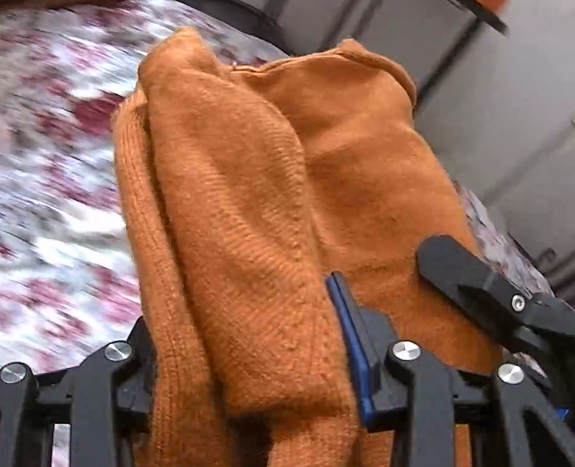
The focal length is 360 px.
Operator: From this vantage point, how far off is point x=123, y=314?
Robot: 27.3 cm.
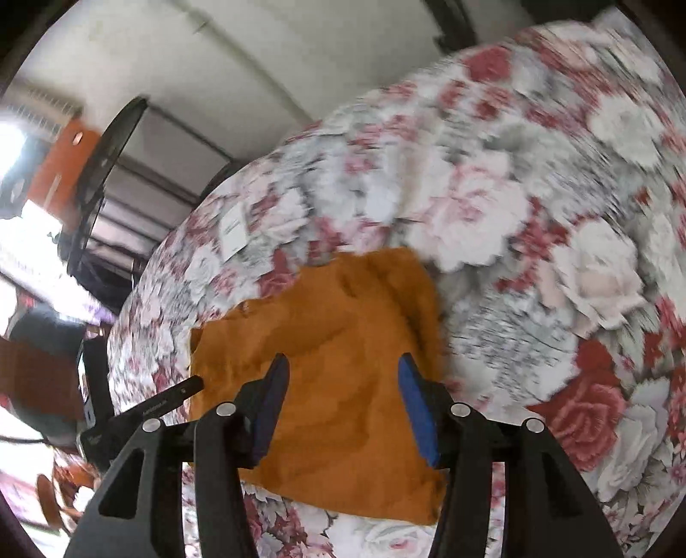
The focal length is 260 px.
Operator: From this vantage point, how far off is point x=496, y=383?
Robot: 13.2 cm.
